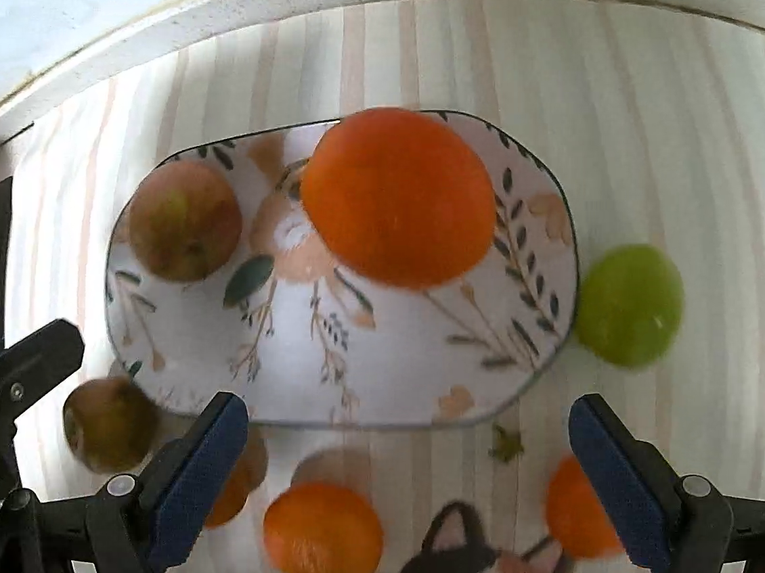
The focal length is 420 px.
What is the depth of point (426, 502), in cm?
21.0
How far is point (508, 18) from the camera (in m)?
0.233
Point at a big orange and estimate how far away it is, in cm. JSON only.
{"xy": [400, 197], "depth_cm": 14.7}
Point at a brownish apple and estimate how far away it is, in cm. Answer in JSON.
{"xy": [185, 221], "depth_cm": 17.8}
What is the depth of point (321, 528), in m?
0.172
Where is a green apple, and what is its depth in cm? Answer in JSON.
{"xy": [630, 306], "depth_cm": 16.7}
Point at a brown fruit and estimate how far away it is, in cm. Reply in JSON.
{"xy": [109, 424], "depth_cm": 19.3}
